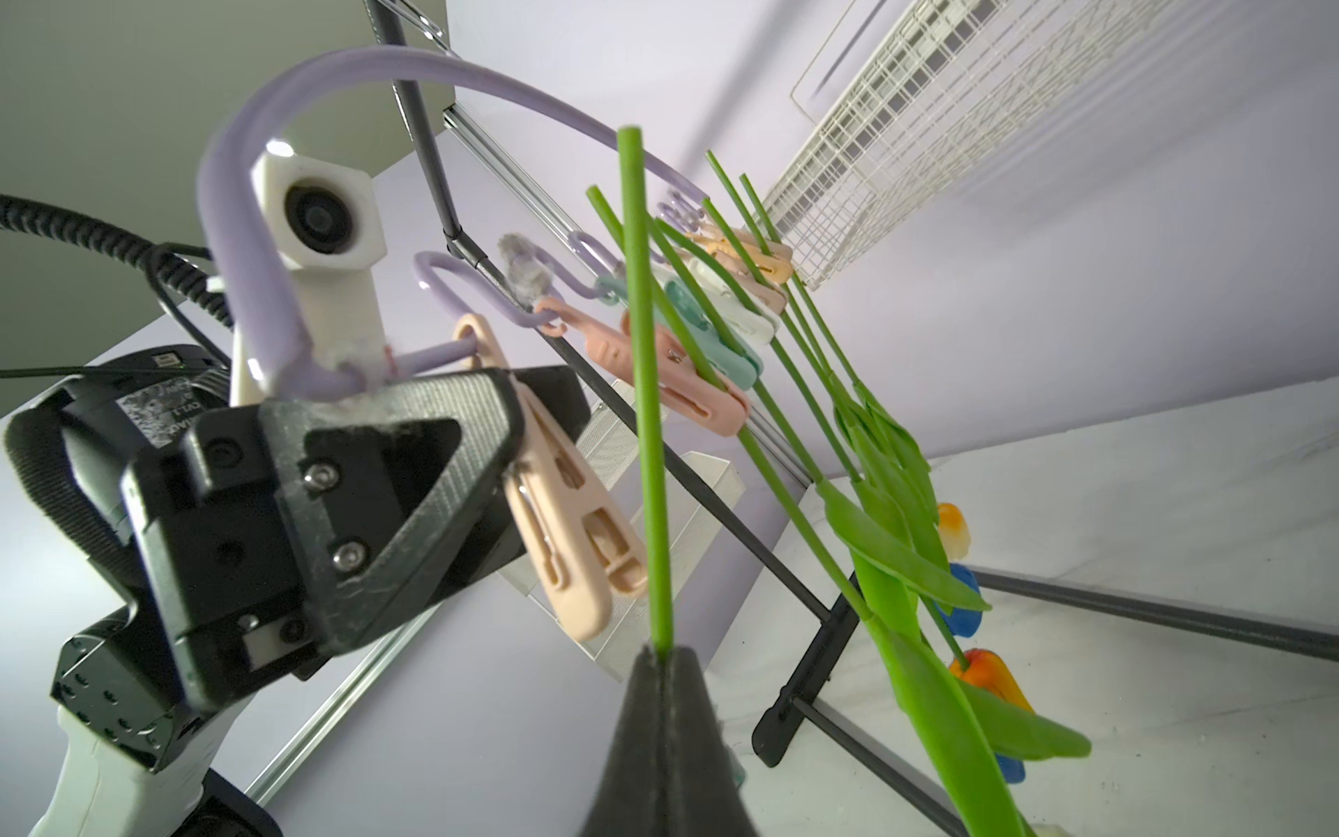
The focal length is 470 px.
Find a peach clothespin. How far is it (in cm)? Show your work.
Location: (583, 545)
Opposite edges: (518, 397), (612, 607)
Span in the image = √((612 − 518)² + (607 − 397)²) = 230 px
True span ≈ 4.5 cm
Depth = focal length × true span ÷ span in the image = 470 × 4.5 ÷ 230 = 9.2 cm
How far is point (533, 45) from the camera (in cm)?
64.8
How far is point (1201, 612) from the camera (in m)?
0.309
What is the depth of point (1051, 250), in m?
0.430
